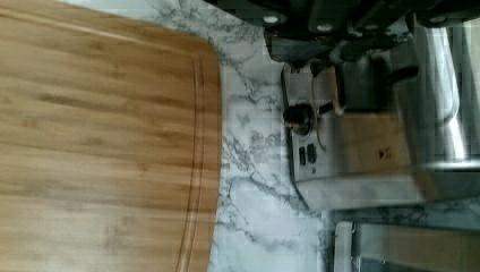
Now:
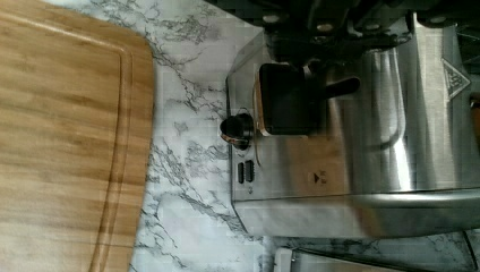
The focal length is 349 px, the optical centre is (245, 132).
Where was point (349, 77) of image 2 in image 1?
[407, 66]
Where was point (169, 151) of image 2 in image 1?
[235, 140]
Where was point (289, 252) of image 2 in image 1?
[349, 224]
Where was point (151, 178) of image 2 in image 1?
[222, 165]
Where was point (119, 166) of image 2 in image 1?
[199, 155]
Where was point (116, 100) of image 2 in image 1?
[192, 99]
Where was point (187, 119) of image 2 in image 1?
[248, 112]
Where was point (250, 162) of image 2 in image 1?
[312, 146]
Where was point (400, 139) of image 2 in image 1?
[455, 116]
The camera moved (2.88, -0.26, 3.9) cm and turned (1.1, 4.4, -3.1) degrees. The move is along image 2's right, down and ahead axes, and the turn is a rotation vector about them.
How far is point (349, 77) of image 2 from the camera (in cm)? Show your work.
Match in image 1: (407, 66)
Lens distortion: small
Without the rotation = (407, 66) rotated by (-1.1, -4.4, 3.1) degrees = (378, 83)
Shift in x = 378 - 349 = 29 px
Pixels from centre = 378 - 245 = 133 px
Depth = (focal length * move right - pixels from centre * move ahead) / shift = (349 * 2.88 - 133 * 3.9) / 29 = (1005.12 - 518.7) / 29 = 486.42 / 29 = 16.8 cm
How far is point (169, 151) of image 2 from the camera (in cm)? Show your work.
Match in image 1: (235, 140)
Lens distortion: small
Without the rotation = (235, 140) rotated by (-1.1, -4.4, 3.1) degrees = (207, 145)
Shift in x = 207 - 169 = 38 px
Pixels from centre = 207 - 245 = -38 px
Depth = (focal length * move right - pixels from centre * move ahead) / shift = (349 * 2.88 - (-38) * 3.9) / 38 = (1005.12 - (-148.2)) / 38 = 1153.32 / 38 = 30.4 cm
